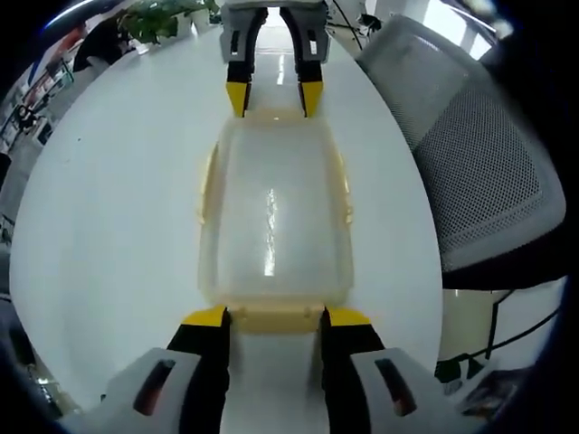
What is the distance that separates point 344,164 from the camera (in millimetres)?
170

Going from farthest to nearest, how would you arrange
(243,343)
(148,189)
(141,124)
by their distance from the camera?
(141,124) → (148,189) → (243,343)

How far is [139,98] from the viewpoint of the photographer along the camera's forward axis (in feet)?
0.761

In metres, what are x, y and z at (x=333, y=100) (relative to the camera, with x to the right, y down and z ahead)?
(0.065, -0.155, 0.211)

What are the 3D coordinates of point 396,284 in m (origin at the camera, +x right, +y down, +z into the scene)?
(0.092, 0.053, 0.131)

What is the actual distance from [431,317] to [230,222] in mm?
198

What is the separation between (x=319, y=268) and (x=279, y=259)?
31mm

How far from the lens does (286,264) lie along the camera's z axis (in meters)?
0.137

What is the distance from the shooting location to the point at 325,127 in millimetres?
189

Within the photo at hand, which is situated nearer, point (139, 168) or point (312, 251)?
point (312, 251)

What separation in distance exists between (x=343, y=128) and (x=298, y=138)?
0.055m

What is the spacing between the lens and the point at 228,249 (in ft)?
0.458

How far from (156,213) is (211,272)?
0.260 feet

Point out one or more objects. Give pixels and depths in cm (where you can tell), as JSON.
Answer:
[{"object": "container", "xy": [274, 217], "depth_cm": 14.9}, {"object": "mesh chair", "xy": [479, 172]}, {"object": "white table", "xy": [109, 226]}]

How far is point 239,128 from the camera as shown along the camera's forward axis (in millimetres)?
185

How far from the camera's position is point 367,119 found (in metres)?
0.200

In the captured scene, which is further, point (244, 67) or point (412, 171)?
point (412, 171)

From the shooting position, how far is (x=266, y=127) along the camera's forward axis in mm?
185
